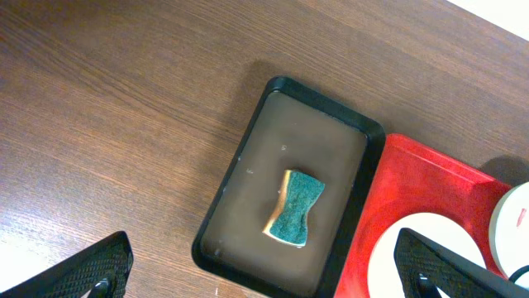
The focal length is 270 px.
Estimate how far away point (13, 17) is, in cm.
36.1
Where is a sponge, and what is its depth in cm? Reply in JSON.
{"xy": [302, 187], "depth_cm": 36.4}
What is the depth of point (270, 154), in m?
0.387
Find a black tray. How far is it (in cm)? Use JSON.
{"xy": [282, 84], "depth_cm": 39.1}
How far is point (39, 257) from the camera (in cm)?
31.7
